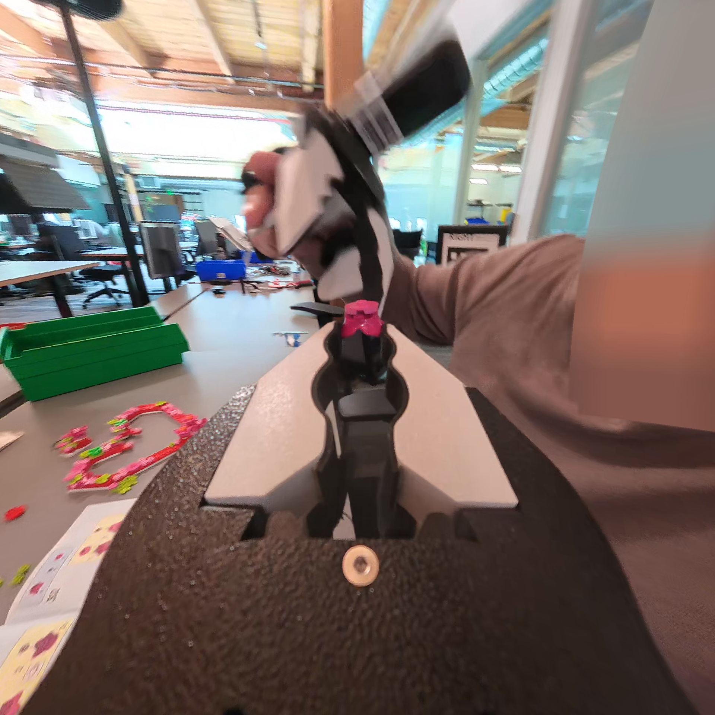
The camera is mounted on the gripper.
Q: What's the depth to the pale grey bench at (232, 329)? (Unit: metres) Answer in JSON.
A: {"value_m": 1.06}
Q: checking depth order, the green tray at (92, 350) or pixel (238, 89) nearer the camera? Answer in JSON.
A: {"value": "green tray at (92, 350)"}
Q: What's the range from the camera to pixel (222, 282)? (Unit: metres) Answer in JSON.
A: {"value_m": 1.82}
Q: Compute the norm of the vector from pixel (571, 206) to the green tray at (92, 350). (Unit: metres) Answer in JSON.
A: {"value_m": 2.48}
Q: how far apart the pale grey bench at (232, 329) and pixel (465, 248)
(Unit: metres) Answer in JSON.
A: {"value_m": 0.83}
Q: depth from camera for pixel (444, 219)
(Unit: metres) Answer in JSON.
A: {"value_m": 3.51}
